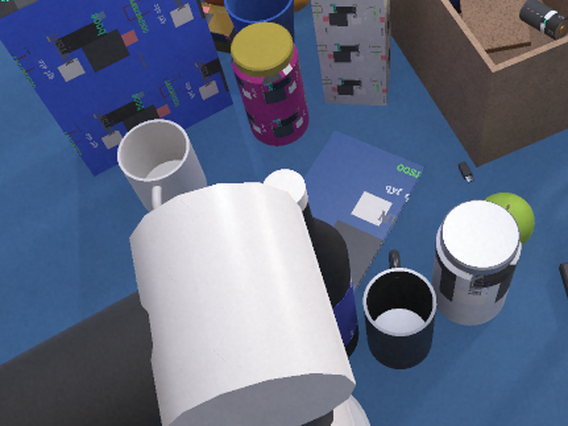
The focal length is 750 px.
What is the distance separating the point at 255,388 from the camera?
0.343 metres

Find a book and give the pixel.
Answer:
[360,195]

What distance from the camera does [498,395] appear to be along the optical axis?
28.53 inches

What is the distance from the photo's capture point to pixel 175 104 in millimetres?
886

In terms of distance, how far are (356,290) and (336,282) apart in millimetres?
201

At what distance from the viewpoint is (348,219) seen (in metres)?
0.828

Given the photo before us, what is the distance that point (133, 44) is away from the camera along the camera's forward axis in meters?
0.782

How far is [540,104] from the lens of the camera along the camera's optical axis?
786mm

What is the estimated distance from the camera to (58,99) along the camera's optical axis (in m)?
0.790

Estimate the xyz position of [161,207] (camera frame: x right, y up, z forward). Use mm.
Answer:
(-64, 3, 393)

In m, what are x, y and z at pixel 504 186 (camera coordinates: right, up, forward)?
(0.247, 0.030, 0.832)

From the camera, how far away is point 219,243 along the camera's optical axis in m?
0.373
